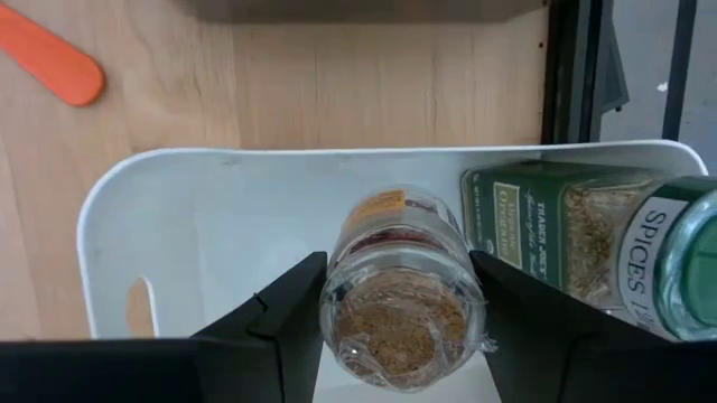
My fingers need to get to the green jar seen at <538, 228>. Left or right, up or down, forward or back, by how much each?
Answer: Right 2 in, then up 0 in, then forward 1 in
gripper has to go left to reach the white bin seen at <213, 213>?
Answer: Yes
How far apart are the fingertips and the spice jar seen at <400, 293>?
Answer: 1 in
